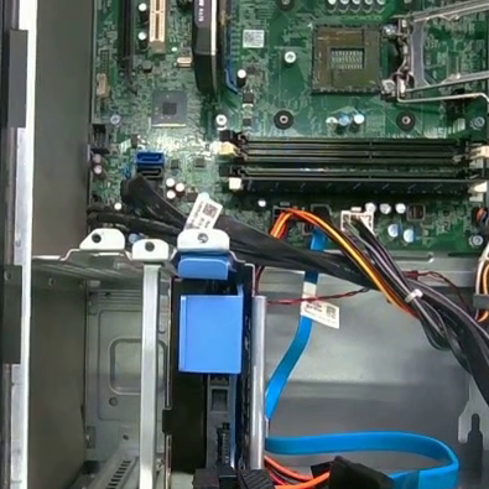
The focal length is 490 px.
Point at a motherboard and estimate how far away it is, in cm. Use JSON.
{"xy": [263, 105], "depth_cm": 30.5}
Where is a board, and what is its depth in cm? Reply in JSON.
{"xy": [270, 40], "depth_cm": 30.5}
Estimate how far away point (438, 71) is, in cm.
29.8
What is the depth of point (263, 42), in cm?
30.5
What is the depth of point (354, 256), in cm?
25.0
